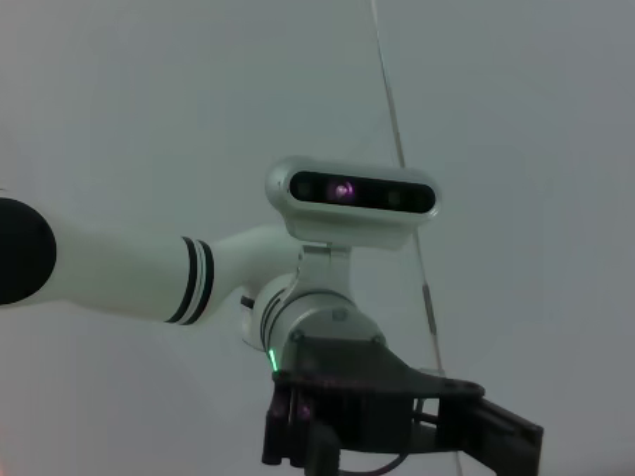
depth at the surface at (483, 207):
73.5 centimeters
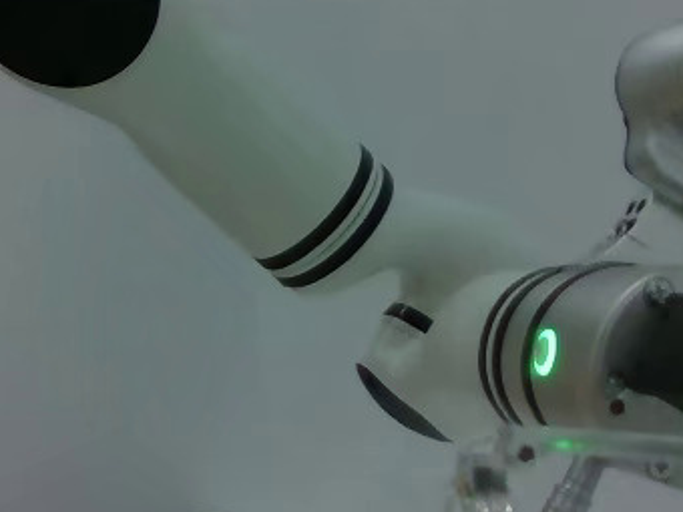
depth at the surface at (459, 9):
64.3 centimeters
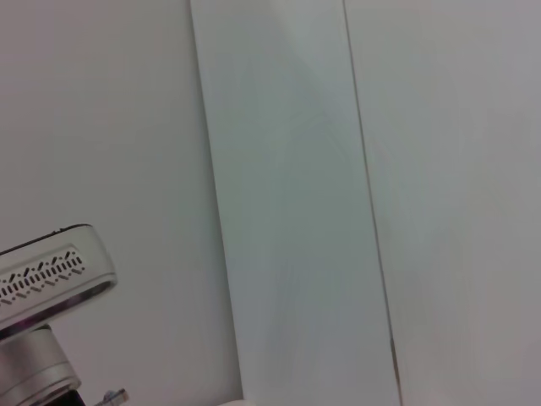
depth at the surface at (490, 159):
47.9 centimeters
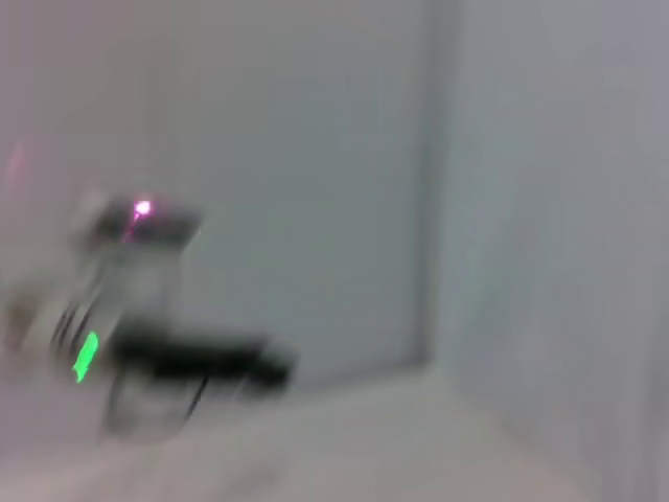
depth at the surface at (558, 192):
61.1 centimeters
